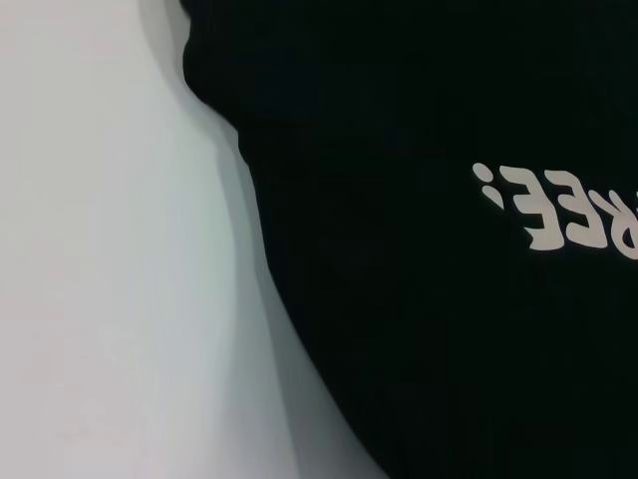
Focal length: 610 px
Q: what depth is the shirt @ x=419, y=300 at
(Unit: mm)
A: 261
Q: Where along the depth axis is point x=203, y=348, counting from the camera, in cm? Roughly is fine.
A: 22
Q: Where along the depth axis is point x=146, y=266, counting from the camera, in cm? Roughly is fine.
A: 22
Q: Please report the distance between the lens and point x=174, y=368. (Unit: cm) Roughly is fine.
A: 21
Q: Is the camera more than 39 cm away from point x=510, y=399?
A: Nope.
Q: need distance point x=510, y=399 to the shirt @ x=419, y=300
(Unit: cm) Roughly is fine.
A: 6
